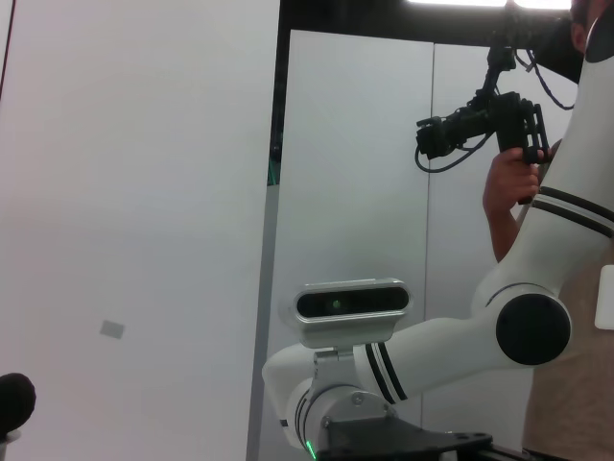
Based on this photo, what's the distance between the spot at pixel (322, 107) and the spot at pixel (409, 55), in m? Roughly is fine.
Around 0.30 m, point to point.

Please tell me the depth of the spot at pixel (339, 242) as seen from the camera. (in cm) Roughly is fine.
Depth: 154 cm.

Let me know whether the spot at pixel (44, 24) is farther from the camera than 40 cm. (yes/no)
yes

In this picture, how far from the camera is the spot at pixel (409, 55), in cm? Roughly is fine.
It's 166 cm away.

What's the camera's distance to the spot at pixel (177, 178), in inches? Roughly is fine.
Somewhere near 34 in.

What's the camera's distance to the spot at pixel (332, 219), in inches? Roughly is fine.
It's about 61 in away.

